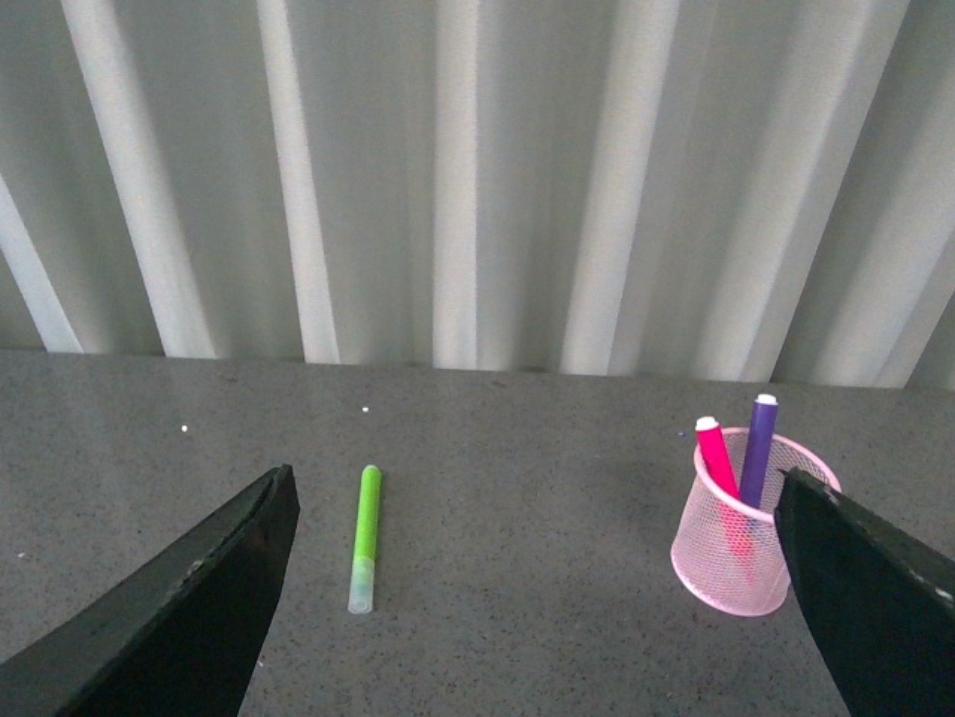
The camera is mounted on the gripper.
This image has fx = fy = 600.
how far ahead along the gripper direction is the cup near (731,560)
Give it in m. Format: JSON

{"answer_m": 0.194}

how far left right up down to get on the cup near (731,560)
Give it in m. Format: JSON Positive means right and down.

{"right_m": 0.158, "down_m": 0.233}

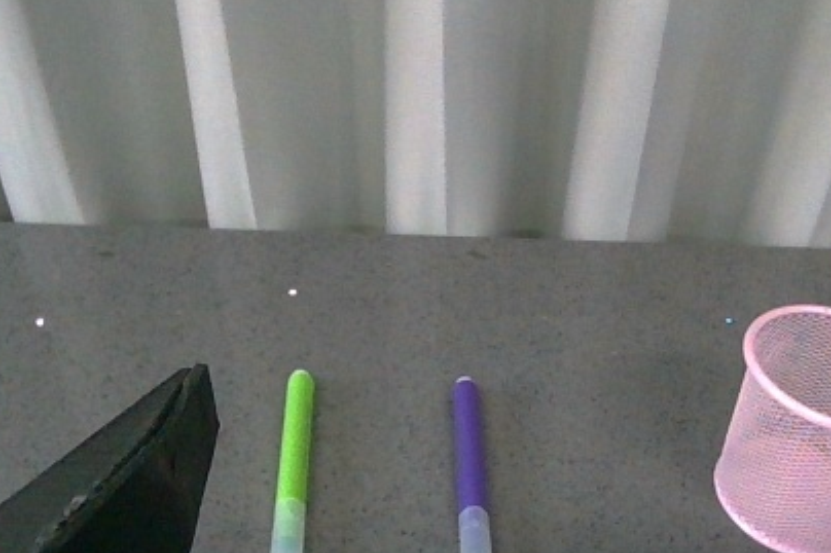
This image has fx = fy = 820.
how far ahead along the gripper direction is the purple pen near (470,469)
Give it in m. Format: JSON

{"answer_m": 0.240}

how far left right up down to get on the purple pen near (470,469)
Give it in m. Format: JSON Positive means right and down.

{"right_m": -0.004, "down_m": 0.262}

